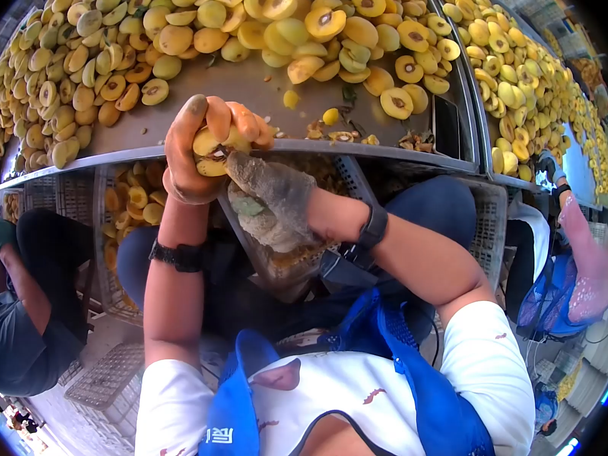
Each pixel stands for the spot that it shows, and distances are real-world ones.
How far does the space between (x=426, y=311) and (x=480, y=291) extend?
6.10 inches

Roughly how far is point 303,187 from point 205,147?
0.110 m

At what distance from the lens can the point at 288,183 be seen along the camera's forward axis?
228mm

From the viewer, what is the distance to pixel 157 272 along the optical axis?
26.1cm

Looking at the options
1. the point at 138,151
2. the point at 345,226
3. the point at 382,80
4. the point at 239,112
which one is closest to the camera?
the point at 239,112

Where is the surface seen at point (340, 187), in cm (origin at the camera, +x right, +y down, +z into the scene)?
(11.5, -12.9, 72.5)

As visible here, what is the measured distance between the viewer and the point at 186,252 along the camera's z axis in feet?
0.903

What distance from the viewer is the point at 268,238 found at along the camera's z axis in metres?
0.263

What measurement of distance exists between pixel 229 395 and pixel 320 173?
600mm

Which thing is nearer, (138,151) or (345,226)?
(345,226)

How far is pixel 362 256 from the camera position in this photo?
10.06 inches

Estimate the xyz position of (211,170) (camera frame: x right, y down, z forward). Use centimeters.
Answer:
(-10.4, -6.5, 24.2)

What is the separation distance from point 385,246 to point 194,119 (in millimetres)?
246

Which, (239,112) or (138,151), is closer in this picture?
(239,112)

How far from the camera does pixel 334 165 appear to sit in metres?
0.710

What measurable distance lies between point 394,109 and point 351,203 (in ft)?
0.970

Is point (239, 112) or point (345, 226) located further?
point (345, 226)

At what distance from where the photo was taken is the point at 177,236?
0.864 ft

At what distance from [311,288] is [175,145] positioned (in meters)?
0.519

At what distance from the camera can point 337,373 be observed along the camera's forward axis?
0.239 meters

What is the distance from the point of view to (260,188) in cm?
22.8

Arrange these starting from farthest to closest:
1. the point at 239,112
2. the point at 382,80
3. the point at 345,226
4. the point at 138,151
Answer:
1. the point at 382,80
2. the point at 138,151
3. the point at 345,226
4. the point at 239,112

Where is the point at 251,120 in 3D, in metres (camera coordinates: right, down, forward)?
(-0.050, -0.103, 0.204)
